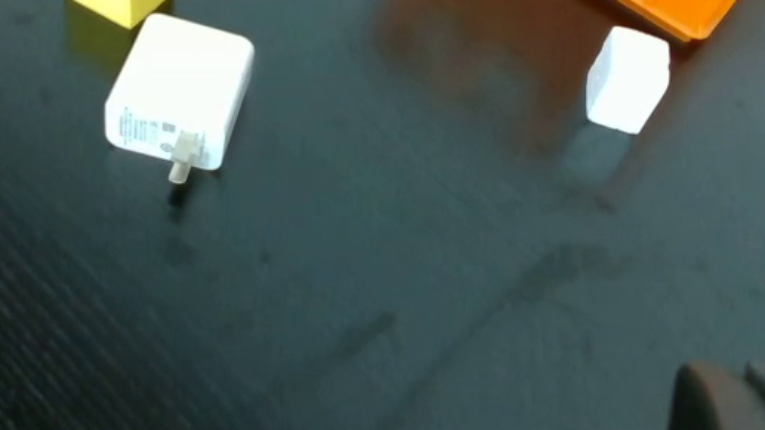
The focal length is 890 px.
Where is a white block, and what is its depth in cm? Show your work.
Position in the image: (628, 79)
Opposite edges: (612, 127), (643, 34)
Apparent span = sqrt((643 - 612)^2 + (127 - 34)^2) = 98 px
Physical span: about 4.6 cm
Depth = focal length * physical span / apparent span = 890 * 4.6 / 98 = 41.8 cm
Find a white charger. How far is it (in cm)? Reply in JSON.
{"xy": [170, 110], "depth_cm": 33.6}
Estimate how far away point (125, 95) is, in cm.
33.4
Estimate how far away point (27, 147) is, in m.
0.332
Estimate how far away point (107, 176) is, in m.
0.332
